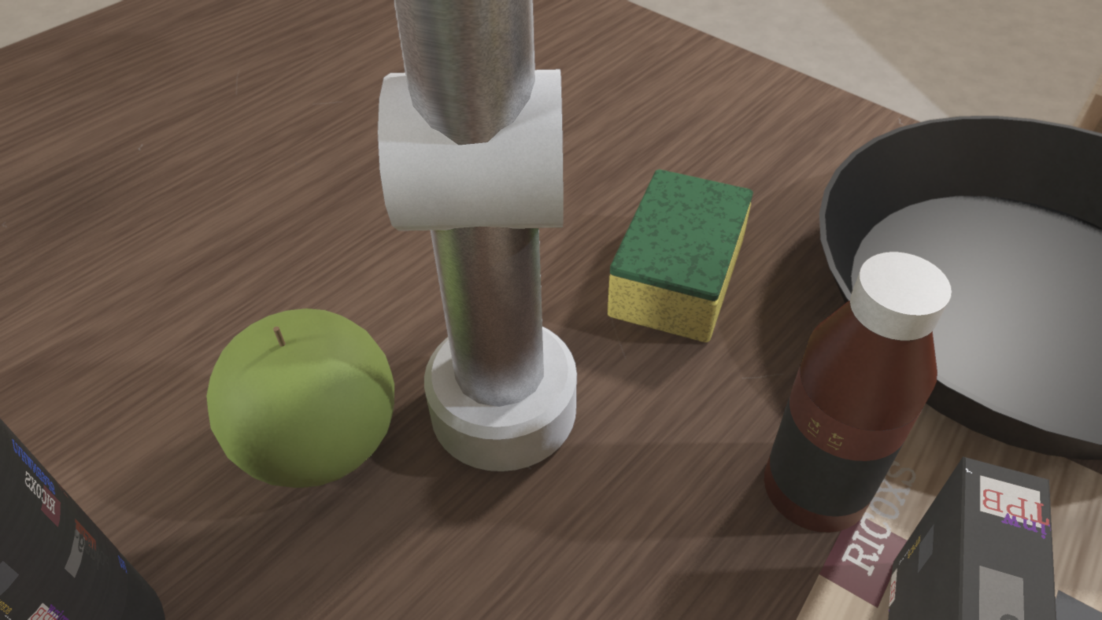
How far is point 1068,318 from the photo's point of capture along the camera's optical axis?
443 millimetres

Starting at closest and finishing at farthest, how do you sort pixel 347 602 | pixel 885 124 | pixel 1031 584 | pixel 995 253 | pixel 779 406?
pixel 1031 584, pixel 347 602, pixel 779 406, pixel 995 253, pixel 885 124

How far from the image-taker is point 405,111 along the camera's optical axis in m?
0.267

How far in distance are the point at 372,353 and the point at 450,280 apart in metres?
0.068

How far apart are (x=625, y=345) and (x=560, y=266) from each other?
70 millimetres

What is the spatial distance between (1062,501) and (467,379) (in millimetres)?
277

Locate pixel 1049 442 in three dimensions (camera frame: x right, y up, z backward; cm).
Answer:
(22.2, -5.9, -36.5)

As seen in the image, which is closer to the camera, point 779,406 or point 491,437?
point 491,437

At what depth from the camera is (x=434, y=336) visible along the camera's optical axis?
44.7 cm

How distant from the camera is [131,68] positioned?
636mm

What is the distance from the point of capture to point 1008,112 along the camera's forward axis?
219.0 centimetres

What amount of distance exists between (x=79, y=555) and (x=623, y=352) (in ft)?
0.860

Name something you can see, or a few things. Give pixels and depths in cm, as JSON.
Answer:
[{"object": "bottle", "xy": [857, 394], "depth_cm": 29.6}]

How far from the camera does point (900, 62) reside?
7.758 ft

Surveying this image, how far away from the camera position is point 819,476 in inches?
13.25

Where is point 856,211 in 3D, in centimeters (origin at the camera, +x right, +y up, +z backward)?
(17.9, 5.8, -47.9)

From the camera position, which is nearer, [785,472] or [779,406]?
[785,472]

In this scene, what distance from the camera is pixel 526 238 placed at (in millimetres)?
306
